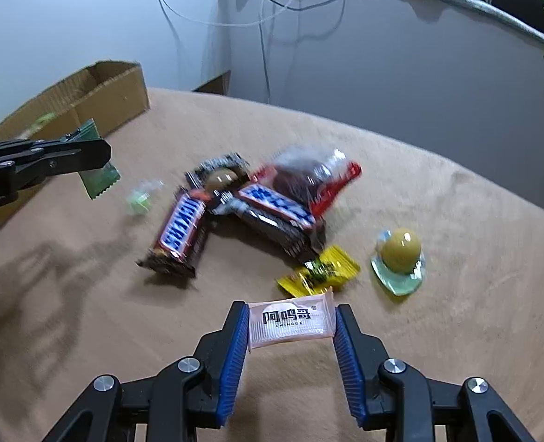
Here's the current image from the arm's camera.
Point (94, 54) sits 38.6 cm from the camera.
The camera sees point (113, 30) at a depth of 39.1 cm.
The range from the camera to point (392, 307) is 15.8 cm.
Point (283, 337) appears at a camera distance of 11.1 cm.
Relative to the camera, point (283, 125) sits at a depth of 28.7 cm.
